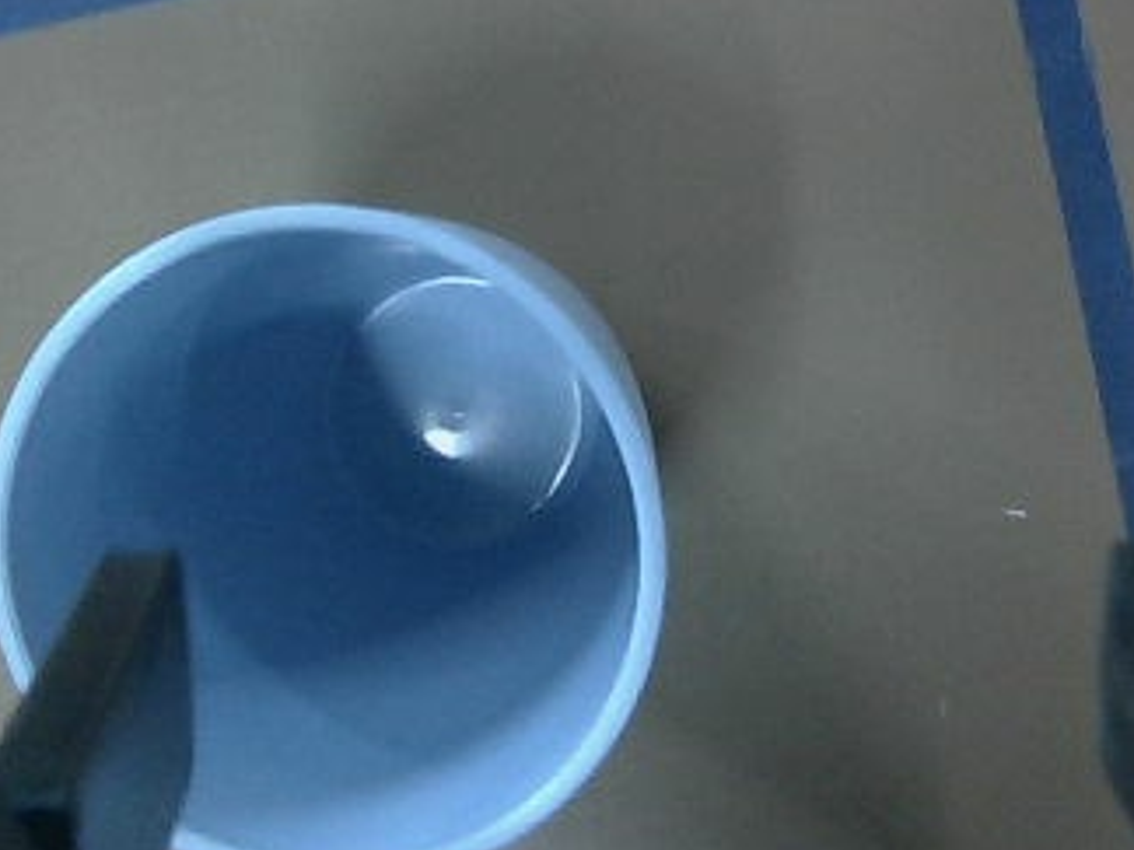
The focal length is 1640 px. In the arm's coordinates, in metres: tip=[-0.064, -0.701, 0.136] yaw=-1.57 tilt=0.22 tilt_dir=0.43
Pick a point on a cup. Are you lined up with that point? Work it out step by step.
Cup: at (369, 414)
Where the gripper would land: (678, 428)
Gap right in the image ≈ -0.054 m
Gap up in the image ≈ 0.002 m
Image right, in the arm's axes = (cos(yaw), sin(yaw)) = (cos(-1.57), sin(-1.57)) = (0.001, -1.000)
Image up, in the arm's axes = (-sin(yaw), cos(yaw)) = (1.000, 0.001)
Move = gap right · image right + gap up · image up = -0.054 · (0.001, -1.000) + 0.002 · (1.000, 0.001) = (0.002, 0.054) m
Target = tip + move = (-0.064, -0.701) + (0.002, 0.054) = (-0.062, -0.647) m
Length of the move = √(0.002² + 0.054²) = 0.054 m
Lined up (within 0.02 m)? 0.054 ≥ 0.02, so no
